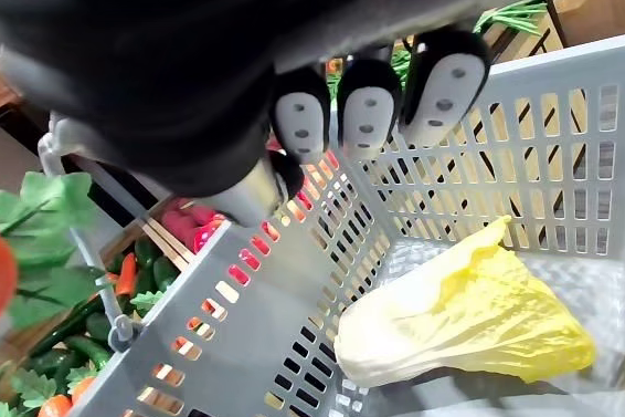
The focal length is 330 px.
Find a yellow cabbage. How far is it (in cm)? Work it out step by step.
Position in the image: (466, 324)
Edge pixels: (378, 385), (549, 289)
Span in the image = sqrt((549 - 378)^2 + (385 - 289)^2) = 196 px
True span: about 14.4 cm
Distance = focal length * true span / span in the image = 330 * 14.4 / 196 = 24.2 cm
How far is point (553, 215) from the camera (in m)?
0.262
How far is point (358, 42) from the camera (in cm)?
6.1
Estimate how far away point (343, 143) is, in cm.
10.6
